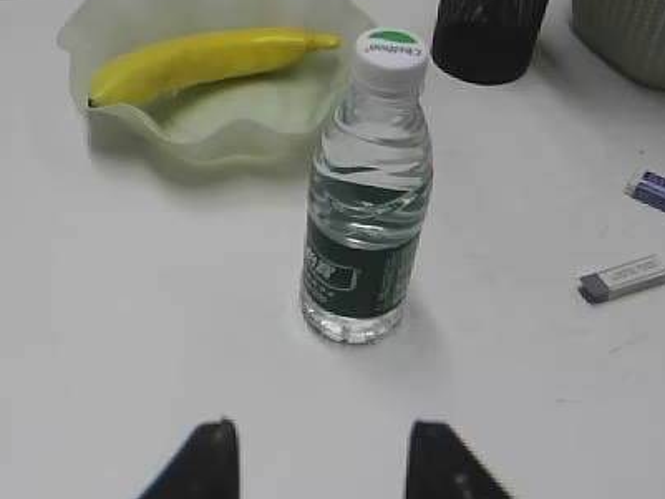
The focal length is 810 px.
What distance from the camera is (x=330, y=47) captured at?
0.582 meters

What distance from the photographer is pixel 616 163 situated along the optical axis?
1.872 feet

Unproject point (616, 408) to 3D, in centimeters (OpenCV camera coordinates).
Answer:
(14.7, 8.3, 43.0)

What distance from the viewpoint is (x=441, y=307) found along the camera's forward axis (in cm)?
46.6

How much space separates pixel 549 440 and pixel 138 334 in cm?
22.0

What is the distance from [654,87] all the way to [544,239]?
20.4 centimetres

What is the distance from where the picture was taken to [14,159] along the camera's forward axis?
52.1 cm

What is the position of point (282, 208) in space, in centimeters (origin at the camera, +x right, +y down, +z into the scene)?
(-3.1, -2.6, 51.1)

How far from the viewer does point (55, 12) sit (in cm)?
64.2

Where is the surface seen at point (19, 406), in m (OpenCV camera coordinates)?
(-0.154, 0.078, 0.397)

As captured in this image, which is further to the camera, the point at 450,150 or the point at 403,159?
the point at 450,150

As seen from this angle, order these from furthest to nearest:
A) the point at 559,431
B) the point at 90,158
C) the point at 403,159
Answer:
the point at 90,158 → the point at 559,431 → the point at 403,159

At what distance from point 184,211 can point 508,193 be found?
0.210 meters

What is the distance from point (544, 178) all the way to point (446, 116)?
0.086 metres

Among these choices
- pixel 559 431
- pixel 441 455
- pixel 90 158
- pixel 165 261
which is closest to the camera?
pixel 441 455

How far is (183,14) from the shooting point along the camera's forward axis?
60.3cm

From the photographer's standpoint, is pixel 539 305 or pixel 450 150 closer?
pixel 539 305

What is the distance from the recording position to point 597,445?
413 mm

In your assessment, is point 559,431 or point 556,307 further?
point 556,307

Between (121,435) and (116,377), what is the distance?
34mm

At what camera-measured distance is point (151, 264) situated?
469 mm

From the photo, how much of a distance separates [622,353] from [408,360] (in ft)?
0.392

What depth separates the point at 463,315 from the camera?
464 mm
